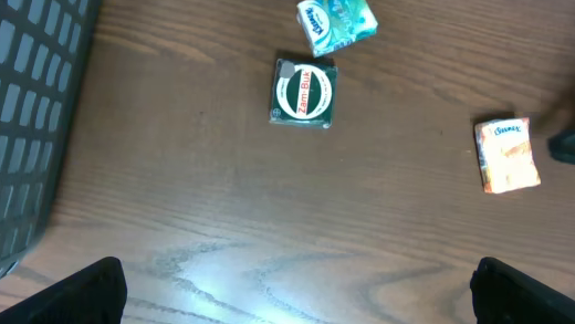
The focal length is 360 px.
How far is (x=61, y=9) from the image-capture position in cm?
28.5

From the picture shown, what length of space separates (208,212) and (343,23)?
9.24 inches

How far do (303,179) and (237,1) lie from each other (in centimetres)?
20.4

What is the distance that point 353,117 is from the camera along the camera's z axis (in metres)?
0.385

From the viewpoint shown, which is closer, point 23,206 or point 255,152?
point 23,206

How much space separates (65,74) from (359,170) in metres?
0.294

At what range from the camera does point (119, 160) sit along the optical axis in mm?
367

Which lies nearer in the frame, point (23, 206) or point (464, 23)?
point (23, 206)

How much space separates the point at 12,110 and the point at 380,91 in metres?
0.328

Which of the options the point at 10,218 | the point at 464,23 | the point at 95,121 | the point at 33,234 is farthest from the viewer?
the point at 464,23

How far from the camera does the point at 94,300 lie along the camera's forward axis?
84 mm

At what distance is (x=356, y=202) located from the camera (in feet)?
1.254

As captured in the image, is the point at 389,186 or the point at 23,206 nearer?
the point at 23,206

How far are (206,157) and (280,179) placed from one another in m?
0.080

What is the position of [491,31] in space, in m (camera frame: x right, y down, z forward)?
(0.235, -0.150, 0.401)

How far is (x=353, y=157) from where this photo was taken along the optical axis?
0.384m

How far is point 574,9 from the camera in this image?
0.409 meters

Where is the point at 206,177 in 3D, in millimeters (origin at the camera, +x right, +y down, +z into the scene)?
(-83, 16, 373)

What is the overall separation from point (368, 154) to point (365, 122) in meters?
0.035

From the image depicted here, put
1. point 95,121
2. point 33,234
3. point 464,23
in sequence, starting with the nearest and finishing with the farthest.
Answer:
1. point 33,234
2. point 95,121
3. point 464,23

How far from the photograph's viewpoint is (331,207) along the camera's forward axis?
380mm

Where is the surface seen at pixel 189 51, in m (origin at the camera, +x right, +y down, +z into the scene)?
(-0.103, -0.116, 0.376)

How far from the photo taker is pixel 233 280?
1.216 feet
